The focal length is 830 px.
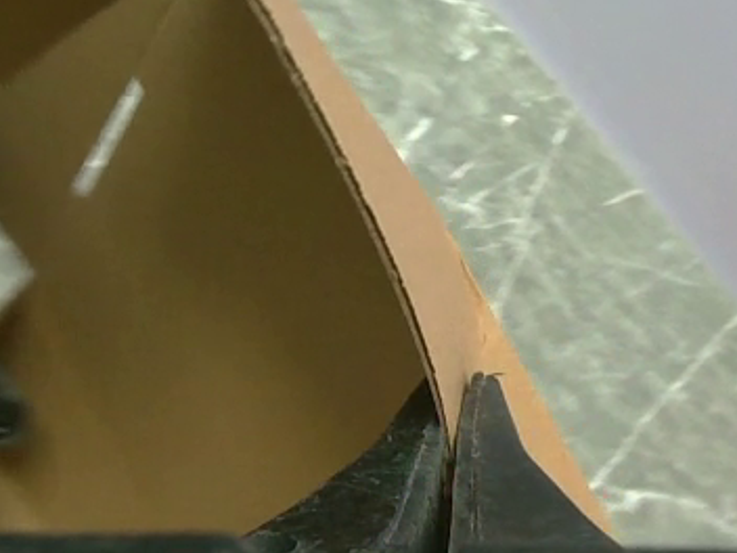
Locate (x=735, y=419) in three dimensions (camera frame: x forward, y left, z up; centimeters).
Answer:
(62.9, -29.6, -11.6)

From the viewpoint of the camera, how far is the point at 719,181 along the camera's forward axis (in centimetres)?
67.3

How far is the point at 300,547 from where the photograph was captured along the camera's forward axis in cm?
7.4

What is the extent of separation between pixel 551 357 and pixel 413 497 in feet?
1.52

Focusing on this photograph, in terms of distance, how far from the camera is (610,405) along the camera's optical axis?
54.8 cm

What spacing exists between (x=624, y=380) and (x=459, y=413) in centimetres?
48.5

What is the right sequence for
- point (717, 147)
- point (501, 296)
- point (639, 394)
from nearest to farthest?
1. point (501, 296)
2. point (639, 394)
3. point (717, 147)

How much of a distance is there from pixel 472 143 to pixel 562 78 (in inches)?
6.24

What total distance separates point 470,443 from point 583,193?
56.4 cm

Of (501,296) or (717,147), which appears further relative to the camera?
(717,147)

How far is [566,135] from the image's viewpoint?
0.66 m

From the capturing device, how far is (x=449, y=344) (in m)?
0.13

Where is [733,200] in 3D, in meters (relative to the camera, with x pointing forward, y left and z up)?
(0.674, -0.314, 0.066)

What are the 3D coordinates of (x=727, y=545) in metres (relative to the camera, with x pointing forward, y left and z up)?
(0.557, -0.257, -0.194)

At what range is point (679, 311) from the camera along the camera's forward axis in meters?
0.65

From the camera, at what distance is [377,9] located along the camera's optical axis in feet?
1.93

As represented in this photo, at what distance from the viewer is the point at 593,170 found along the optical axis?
662mm

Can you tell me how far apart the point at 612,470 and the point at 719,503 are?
0.379 ft

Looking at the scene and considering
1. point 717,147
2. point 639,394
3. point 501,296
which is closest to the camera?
point 501,296

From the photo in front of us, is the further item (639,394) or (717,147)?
(717,147)

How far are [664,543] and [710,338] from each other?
0.21 m

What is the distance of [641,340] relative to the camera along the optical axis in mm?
603
